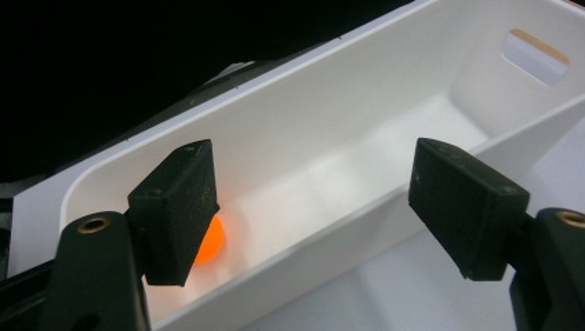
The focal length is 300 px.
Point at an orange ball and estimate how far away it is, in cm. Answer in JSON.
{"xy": [211, 244], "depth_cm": 21.9}
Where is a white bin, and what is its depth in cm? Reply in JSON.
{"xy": [460, 72], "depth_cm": 23.1}
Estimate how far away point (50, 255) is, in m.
0.259
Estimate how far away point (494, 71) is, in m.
0.207
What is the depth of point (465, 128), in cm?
23.6
